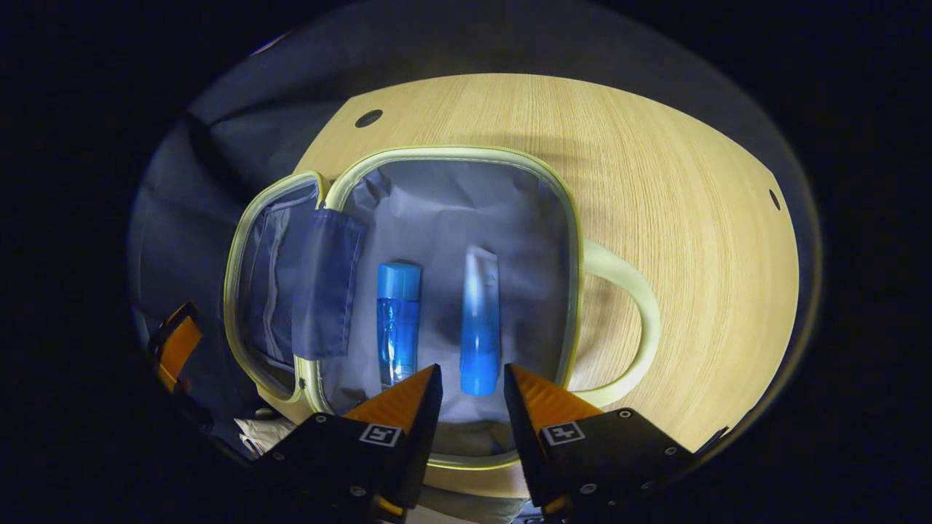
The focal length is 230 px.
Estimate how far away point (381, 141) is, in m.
0.282
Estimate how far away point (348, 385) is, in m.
0.193
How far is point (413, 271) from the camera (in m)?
0.213
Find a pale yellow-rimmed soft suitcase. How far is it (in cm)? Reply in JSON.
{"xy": [509, 157], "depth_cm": 16.2}
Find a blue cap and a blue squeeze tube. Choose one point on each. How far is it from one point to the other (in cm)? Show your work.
Blue cap: at (398, 282), depth: about 20.4 cm
Blue squeeze tube: at (479, 327), depth: about 17.7 cm
Difference in the image plane: about 8.1 cm
Depth difference = 20.4 - 17.7 = 2.7 cm
Distance = sqrt(difference in the image plane^2 + depth difference^2) = sqrt(8.1^2 + 2.7^2) = 8.5 cm
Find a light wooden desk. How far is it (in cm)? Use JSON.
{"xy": [655, 182], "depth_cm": 19.4}
